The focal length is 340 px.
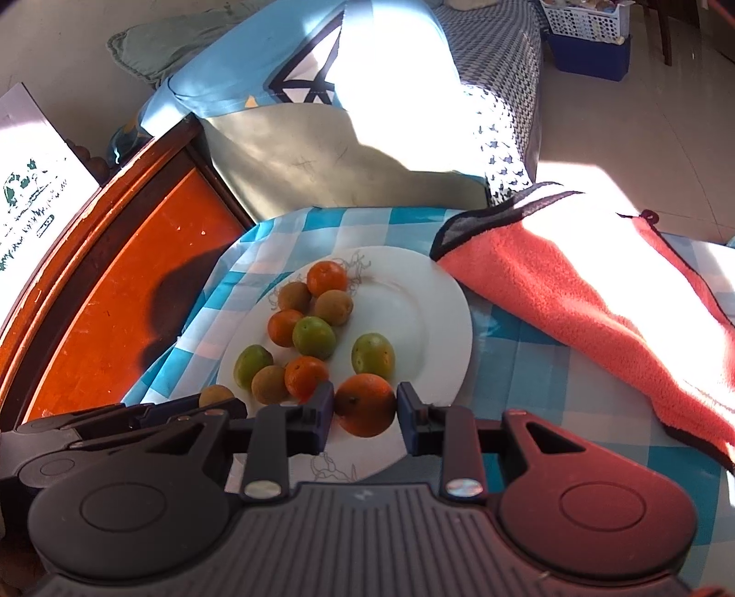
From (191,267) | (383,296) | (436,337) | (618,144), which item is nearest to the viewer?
(436,337)

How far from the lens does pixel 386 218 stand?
32.3 centimetres

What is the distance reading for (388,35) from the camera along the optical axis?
194 millimetres

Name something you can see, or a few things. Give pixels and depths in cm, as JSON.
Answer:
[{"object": "orange", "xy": [366, 404], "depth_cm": 13.1}, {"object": "blue cover", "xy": [249, 67], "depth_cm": 24.8}, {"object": "coral towel", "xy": [573, 294], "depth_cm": 18.1}]

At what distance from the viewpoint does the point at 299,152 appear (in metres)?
0.325

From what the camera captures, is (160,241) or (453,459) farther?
(160,241)

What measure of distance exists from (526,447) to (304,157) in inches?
13.41

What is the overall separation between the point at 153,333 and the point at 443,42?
0.419m

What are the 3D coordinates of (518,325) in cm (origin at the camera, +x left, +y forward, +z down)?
(-10.0, 20.4, 1.0)

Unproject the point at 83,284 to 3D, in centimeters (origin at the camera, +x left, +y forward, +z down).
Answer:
(28.9, 26.6, -2.6)

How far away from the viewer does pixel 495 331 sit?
0.684 ft

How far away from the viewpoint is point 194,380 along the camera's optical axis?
0.984ft

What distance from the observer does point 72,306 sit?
0.842 ft

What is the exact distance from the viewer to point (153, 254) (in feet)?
1.104

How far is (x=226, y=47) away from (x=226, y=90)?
0.049 meters

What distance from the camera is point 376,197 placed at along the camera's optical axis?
34.0 centimetres

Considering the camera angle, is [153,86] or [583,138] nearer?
[153,86]

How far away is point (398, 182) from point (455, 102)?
3.85 inches
